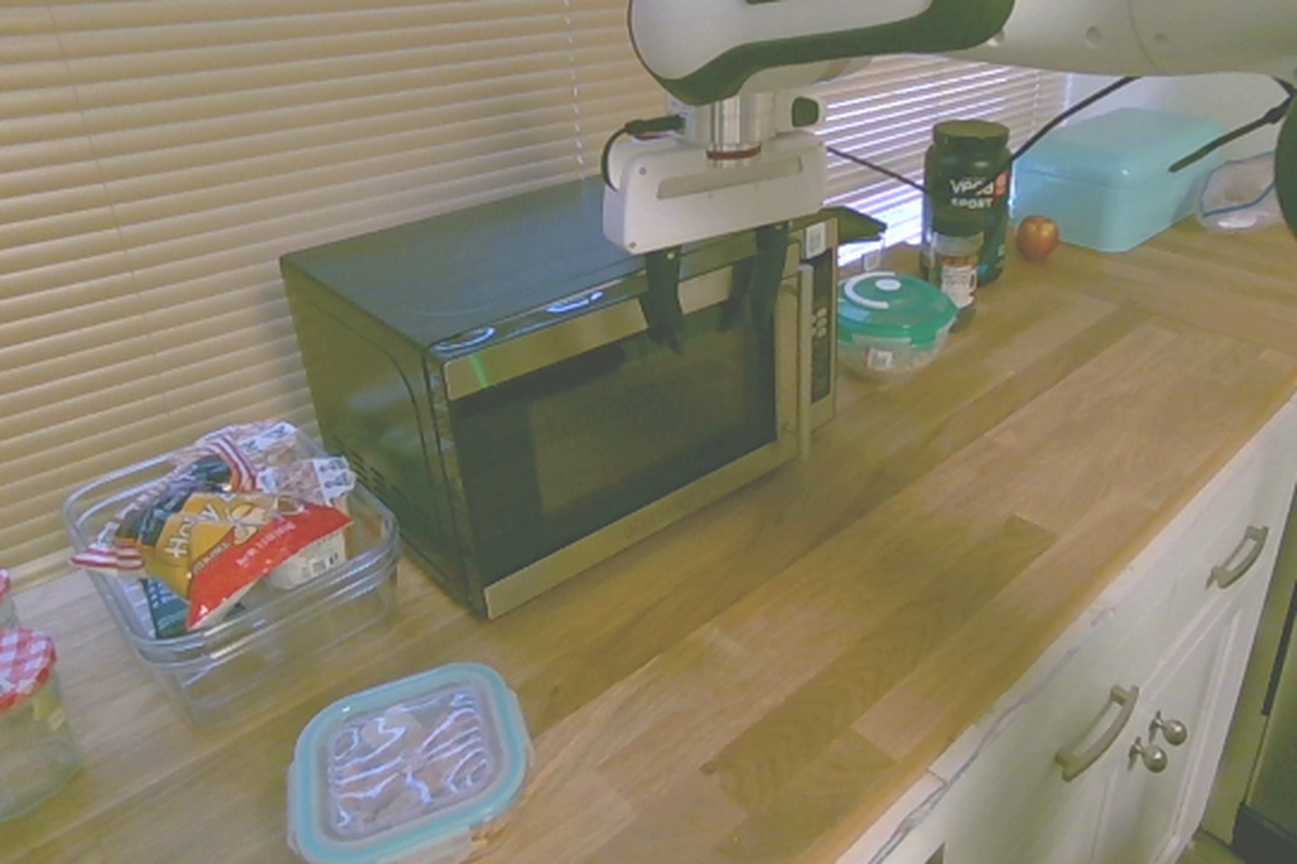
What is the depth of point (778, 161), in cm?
77.0
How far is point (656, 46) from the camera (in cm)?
57.0
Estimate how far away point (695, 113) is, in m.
0.700
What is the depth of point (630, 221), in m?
0.699
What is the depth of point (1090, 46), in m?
0.461
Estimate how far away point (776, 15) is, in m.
0.519
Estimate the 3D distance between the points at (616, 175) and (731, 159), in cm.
8.8
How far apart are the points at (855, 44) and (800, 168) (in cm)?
29.1
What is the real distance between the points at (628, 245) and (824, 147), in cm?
18.7
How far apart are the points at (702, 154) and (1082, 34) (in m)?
0.328
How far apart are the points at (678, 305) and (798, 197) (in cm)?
13.4
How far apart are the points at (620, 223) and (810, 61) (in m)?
0.233
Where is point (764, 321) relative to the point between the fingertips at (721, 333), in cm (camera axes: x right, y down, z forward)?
3.7, -1.0, 1.5
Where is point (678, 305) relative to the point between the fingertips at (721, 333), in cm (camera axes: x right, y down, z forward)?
-3.2, -2.4, -5.4
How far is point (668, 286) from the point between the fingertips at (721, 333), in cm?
8.5
